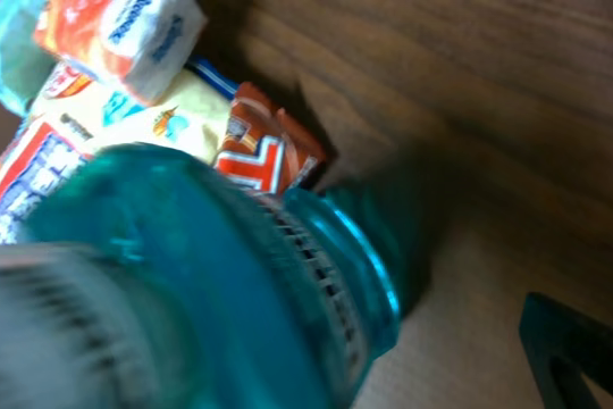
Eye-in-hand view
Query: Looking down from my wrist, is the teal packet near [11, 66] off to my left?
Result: Yes
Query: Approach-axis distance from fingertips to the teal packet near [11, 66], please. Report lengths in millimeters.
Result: 146 mm
